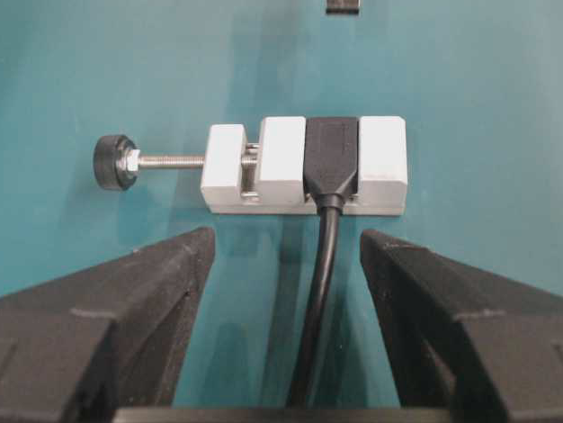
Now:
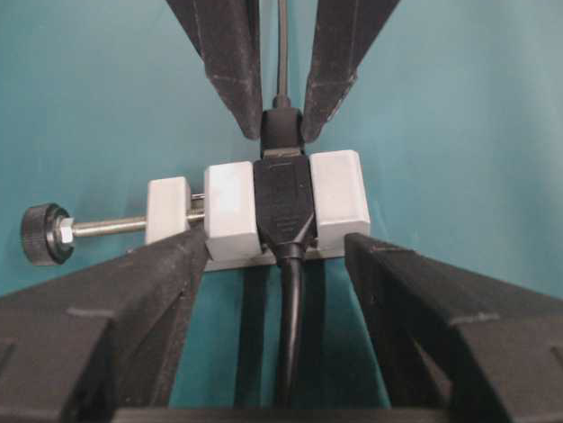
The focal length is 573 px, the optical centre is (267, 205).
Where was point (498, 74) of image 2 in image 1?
[529, 40]
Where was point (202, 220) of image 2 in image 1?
[254, 165]
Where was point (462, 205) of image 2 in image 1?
[495, 158]
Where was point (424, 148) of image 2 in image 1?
[459, 107]
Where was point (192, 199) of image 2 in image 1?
[247, 146]
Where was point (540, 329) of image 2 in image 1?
on the gripper
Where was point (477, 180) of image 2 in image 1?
[509, 136]
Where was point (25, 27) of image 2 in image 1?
out of view
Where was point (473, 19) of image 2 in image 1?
out of view
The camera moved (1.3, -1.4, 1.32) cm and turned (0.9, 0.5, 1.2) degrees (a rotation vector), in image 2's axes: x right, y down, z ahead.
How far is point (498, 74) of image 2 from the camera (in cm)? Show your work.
Match in image 1: (529, 40)
Lens distortion: small
With the camera's turn undone = (529, 40) rotated by (-0.9, -0.5, -1.2) degrees = (518, 45)
Disparity in y = 45 − 74 = -29 px
Pixels from centre = 45 − 205 = -160 px
Depth = (focal length × move down − pixels from centre × move ahead) ÷ disparity = (573 × (-1.4) − (-160) × 1.32) ÷ (-29) = (-802.2 − (-211.2)) ÷ (-29) = -591 ÷ (-29) = 20.4 cm
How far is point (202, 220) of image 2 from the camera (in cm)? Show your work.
Match in image 1: (254, 165)
Lens distortion: small
With the camera's turn undone = (254, 165) rotated by (-0.9, -0.5, -1.2) degrees = (248, 174)
Disparity in x = 248 − 202 = 46 px
Pixels from centre = 248 − 267 = -19 px
Depth = (focal length × move right − pixels from centre × move ahead) ÷ disparity = (573 × 1.3 − (-19) × 1.32) ÷ 46 = (744.9 − (-25.08)) ÷ 46 = 769.98 ÷ 46 = 16.7 cm
